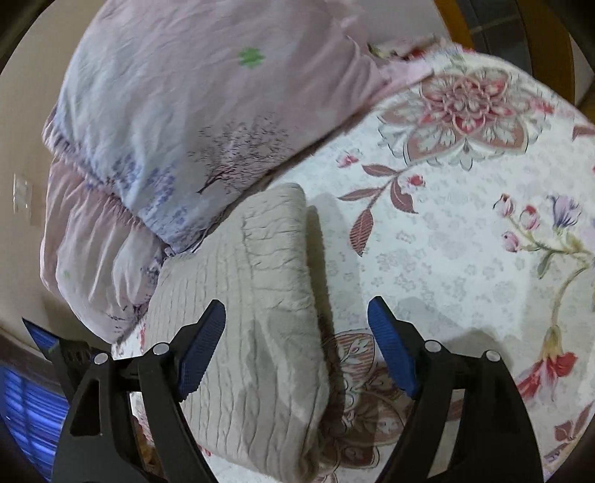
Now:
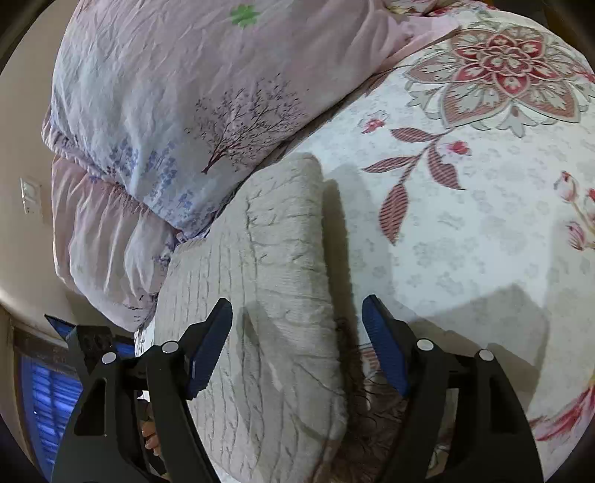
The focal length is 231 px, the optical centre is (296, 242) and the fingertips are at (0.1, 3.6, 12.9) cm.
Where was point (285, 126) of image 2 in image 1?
[274, 157]
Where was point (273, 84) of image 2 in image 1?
[268, 121]
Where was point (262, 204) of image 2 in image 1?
[256, 223]
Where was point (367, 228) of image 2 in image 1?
[340, 244]
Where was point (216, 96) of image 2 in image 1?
[219, 126]
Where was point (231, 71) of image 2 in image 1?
[235, 106]
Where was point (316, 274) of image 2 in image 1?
[302, 273]
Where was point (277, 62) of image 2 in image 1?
[273, 103]
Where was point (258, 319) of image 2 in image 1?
[252, 311]
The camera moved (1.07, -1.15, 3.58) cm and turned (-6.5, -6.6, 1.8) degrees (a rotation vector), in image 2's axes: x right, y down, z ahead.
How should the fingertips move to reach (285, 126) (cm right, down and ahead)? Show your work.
Match in image 1: (274, 157)
Lens distortion: small
With the camera's turn undone = (274, 157) rotated by (6.5, 6.6, -1.8) degrees = (297, 127)
Shift in x = 297 - 285 = 12 px
Pixels from centre = 297 - 296 = 1 px
Depth = (focal length * move right - pixels from centre * move ahead) / shift = (231 * 1.07 - 1 * 3.58) / 12 = (247.17 - 3.58) / 12 = 243.59 / 12 = 20.3 cm
Right of the camera ~ -1.0 cm
Down from the camera ~ -11.3 cm
From the fingertips = (right, down, depth) - fingertips = (-1.0, -11.3, 20.3) - (0.1, 3.6, 12.9) = (-1.1, -14.9, 7.4) cm
Would the fingertips close on that exact spot? no
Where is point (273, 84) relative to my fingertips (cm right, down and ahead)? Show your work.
Match in image 1: (268, 121)
Lens distortion: large, but it mostly cancels out here
With the camera's turn undone = (268, 121) rotated by (6.5, 6.6, -1.8) degrees = (289, 87)
Shift in x = 289 - 273 = 16 px
Pixels from centre = 289 - 296 = -7 px
Depth = (focal length * move right - pixels from centre * move ahead) / shift = (231 * 1.07 - (-7) * 3.58) / 16 = (247.17 - (-25.06)) / 16 = 272.23 / 16 = 17.0 cm
Right of the camera ~ -2.1 cm
Down from the camera ~ -14.1 cm
From the fingertips = (right, down, depth) - fingertips = (-2.1, -14.1, 17.0) - (0.1, 3.6, 12.9) = (-2.2, -17.7, 4.1) cm
Would the fingertips close on that exact spot? no
